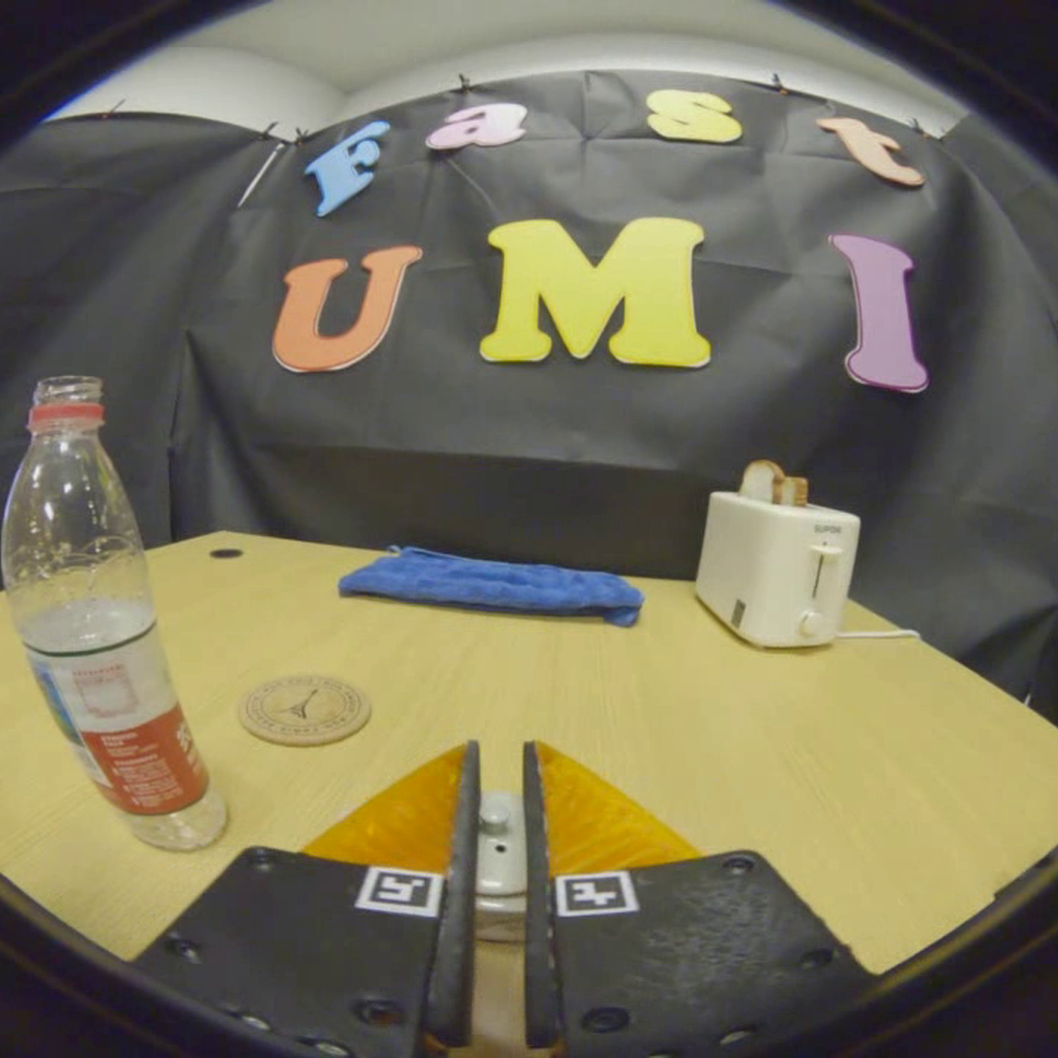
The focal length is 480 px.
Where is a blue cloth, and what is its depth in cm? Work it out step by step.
Pixel: (420, 575)
Edge pixels: (359, 569), (641, 601)
Span in the image = √((641 - 359)² + (601 - 569)²) = 284 px
True span ≈ 34.3 cm
Distance from the camera = focal length × true span / span in the image = 480 × 34.3 / 284 = 58.0 cm
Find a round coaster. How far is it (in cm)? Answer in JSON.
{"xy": [303, 710], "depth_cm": 28.7}
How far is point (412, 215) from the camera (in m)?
0.737
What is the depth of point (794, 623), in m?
0.441
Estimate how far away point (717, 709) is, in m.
0.331
